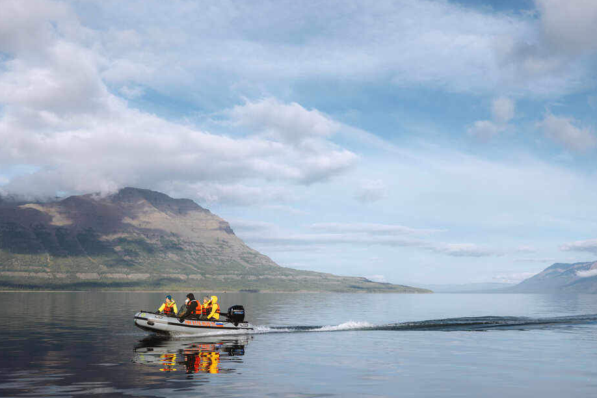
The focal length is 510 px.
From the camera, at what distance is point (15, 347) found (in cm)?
3679

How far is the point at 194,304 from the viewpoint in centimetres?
4910

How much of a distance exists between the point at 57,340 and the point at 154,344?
8.57 m

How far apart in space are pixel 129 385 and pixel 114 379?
84.8 inches

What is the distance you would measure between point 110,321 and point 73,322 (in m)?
5.01

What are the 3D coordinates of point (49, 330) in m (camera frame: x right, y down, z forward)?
(-26.49, 14.05, 51.60)

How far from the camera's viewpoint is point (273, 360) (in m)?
32.8

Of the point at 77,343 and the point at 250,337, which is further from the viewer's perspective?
the point at 250,337

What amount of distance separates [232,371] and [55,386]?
31.3 feet

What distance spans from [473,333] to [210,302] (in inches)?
1139

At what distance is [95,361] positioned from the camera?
1207 inches

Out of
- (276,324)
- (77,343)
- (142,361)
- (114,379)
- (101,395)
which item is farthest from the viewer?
(276,324)

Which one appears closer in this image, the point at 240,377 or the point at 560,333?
the point at 240,377

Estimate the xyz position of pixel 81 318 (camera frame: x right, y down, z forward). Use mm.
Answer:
(-31870, 17721, 71726)

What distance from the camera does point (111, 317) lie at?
7661cm

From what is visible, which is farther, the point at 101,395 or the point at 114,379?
the point at 114,379

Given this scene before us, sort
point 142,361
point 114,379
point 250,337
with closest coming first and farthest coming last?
point 114,379 → point 142,361 → point 250,337

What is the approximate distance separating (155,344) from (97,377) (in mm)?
17378

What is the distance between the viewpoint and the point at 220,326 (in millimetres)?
49155

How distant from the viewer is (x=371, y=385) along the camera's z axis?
23.8 meters

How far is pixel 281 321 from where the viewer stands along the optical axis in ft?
238

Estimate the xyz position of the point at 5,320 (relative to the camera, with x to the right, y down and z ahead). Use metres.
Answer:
(-38.93, 16.28, 64.28)

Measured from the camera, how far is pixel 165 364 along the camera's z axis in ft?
101
